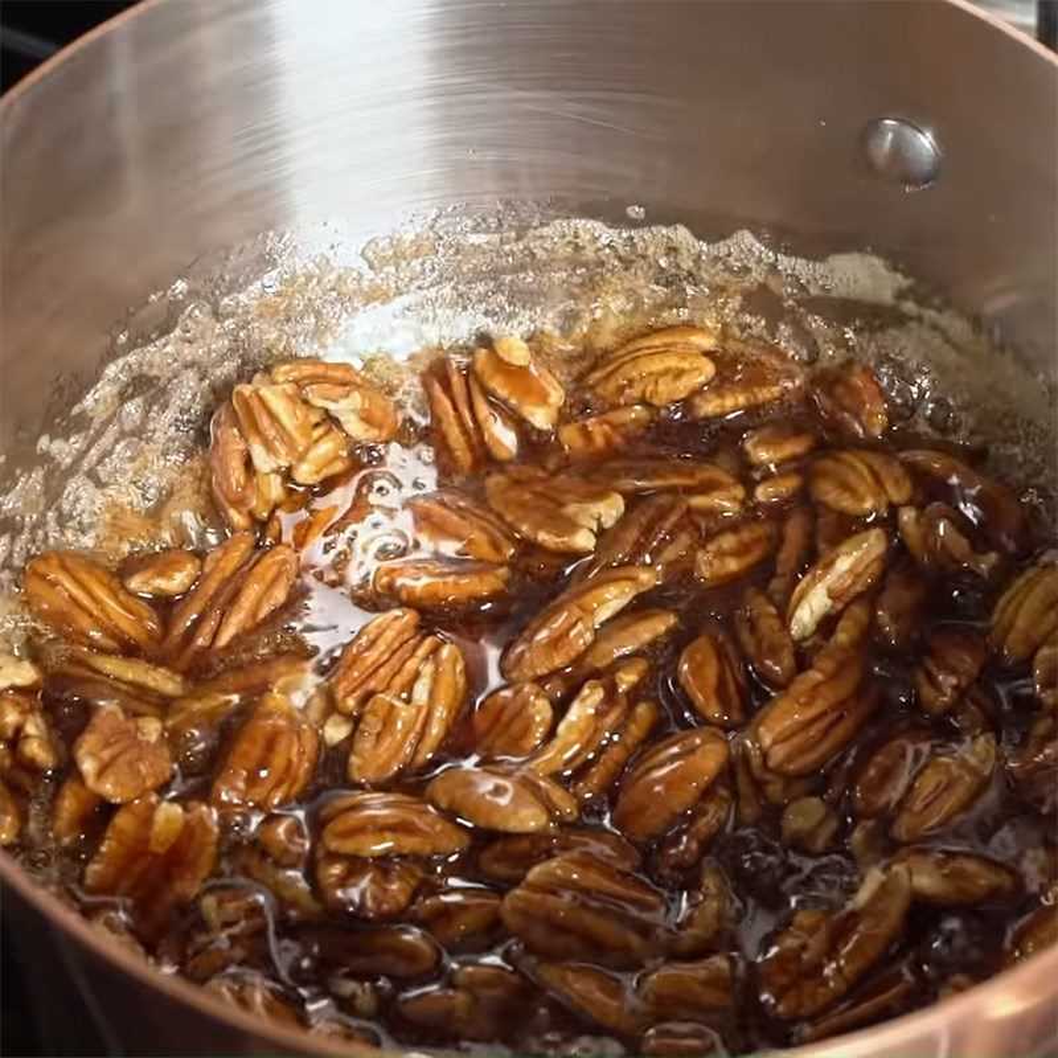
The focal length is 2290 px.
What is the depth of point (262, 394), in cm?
48.3
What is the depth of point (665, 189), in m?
0.505
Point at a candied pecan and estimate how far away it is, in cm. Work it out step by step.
Location: (585, 911)
Edges: (504, 898), (663, 925)
Size in the image = √((663 - 504)² + (925 - 898)²) = 161 px
True size ≈ 2.8 cm
Depth = focal length × true size / size in the image = 2290 × 2.8 / 161 = 39.8 cm
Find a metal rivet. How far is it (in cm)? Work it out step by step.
Location: (899, 152)
Edges: (864, 131), (939, 175)
Size in the image = √((939 - 864)² + (175 - 131)²) = 87 px
True size ≈ 1.8 cm
Depth = focal length × true size / size in the image = 2290 × 1.8 / 87 = 47.4 cm
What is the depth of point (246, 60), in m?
0.465
